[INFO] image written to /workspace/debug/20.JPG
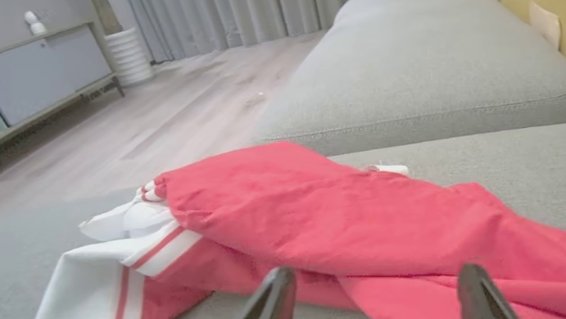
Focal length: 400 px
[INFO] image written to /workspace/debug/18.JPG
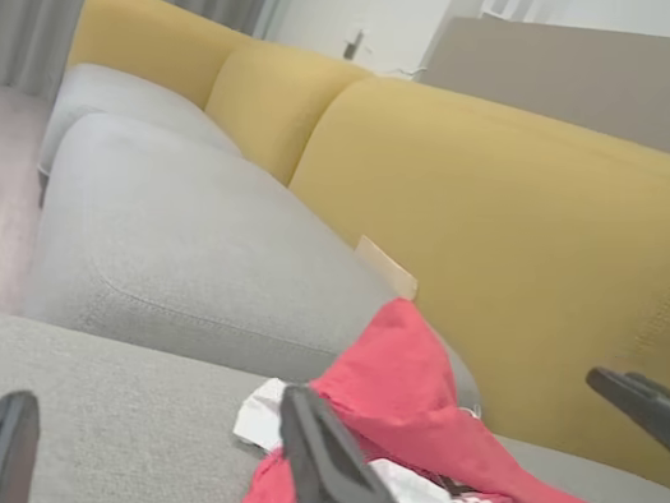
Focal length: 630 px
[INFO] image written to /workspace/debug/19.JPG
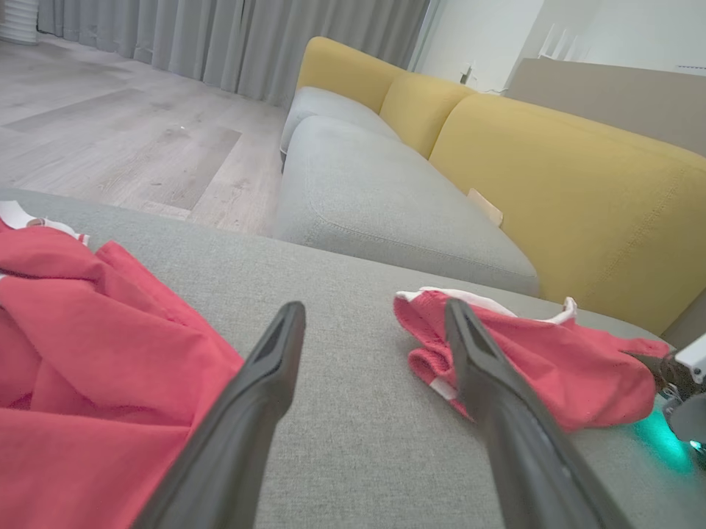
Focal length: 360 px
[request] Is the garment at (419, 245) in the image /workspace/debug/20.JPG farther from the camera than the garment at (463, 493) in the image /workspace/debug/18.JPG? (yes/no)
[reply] No
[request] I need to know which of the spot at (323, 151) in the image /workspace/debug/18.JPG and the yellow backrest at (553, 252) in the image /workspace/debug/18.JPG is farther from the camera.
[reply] The spot at (323, 151) in the image /workspace/debug/18.JPG
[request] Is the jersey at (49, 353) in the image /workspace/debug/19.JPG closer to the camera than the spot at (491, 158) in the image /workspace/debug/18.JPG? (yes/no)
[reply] Yes
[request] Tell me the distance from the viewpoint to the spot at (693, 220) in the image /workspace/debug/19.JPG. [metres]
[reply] 0.64 meters
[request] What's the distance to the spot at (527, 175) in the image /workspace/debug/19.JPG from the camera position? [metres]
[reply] 0.97 meters
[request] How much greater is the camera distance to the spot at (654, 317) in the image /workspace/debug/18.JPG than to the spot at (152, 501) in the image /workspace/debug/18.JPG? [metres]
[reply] 0.53 meters
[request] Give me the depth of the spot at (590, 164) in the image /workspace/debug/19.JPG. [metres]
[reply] 0.79 meters
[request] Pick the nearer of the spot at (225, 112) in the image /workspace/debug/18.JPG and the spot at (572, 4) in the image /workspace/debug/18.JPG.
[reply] The spot at (572, 4) in the image /workspace/debug/18.JPG
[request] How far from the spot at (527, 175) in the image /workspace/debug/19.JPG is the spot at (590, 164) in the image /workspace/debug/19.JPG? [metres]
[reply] 0.20 meters
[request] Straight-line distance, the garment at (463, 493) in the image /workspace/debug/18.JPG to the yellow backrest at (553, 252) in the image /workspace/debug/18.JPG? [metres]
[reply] 0.64 meters
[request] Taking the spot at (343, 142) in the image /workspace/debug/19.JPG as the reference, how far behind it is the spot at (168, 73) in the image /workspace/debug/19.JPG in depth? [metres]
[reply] 2.01 meters
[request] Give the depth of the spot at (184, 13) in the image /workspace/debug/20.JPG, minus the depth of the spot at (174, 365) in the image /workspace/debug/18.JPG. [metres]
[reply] 3.59 meters
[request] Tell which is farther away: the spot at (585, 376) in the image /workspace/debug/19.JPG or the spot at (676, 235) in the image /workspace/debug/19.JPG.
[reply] The spot at (676, 235) in the image /workspace/debug/19.JPG
